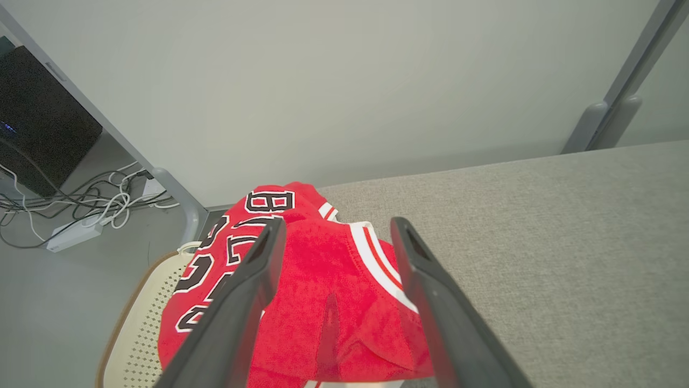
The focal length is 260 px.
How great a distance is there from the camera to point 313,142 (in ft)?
1.91

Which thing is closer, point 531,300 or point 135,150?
point 531,300

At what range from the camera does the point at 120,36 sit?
41.2cm

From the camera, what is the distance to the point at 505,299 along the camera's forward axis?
19.3cm

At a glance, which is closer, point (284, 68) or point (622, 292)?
point (622, 292)

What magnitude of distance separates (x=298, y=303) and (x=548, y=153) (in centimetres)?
66.7

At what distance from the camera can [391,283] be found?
17.5 centimetres

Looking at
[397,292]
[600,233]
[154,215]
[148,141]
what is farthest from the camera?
[154,215]

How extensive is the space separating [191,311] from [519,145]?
0.66 meters

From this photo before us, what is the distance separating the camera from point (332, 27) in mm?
409

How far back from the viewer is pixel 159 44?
42.5 cm

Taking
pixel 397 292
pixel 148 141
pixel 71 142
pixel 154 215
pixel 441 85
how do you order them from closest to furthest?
pixel 397 292
pixel 441 85
pixel 148 141
pixel 154 215
pixel 71 142

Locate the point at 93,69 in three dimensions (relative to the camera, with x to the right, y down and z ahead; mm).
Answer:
(-445, -214, 453)

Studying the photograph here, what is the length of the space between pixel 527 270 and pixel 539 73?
417mm

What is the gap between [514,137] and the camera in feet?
1.85

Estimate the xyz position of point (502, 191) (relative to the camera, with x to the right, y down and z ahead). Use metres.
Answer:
(0.158, 0.003, 0.264)

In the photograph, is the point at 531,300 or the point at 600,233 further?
the point at 600,233

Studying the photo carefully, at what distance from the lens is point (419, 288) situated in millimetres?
76

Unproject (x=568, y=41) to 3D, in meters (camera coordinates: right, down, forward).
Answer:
(0.362, -0.239, 0.412)

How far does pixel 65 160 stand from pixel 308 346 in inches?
56.93

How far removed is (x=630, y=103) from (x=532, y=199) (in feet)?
1.62

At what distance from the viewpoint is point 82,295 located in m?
0.73

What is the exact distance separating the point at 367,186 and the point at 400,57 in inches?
10.23
